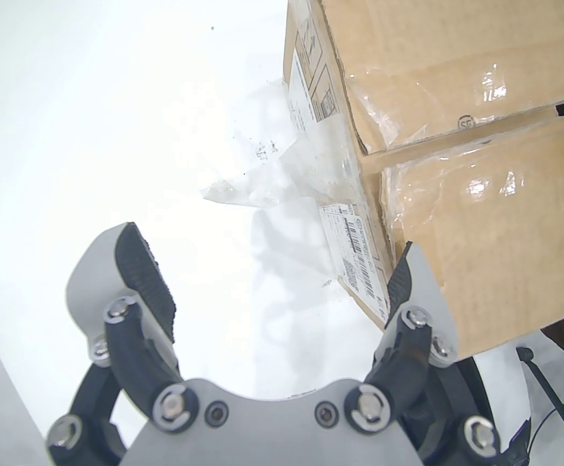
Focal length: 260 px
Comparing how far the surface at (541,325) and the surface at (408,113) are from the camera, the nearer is the surface at (408,113).
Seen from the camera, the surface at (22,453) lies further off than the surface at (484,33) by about 0.20 metres.
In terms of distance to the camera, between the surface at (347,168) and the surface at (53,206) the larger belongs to the surface at (53,206).
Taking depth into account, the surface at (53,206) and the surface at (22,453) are 0.37 metres apart.
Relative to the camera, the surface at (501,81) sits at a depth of 0.13 metres.
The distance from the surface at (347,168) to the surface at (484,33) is 0.10 metres.
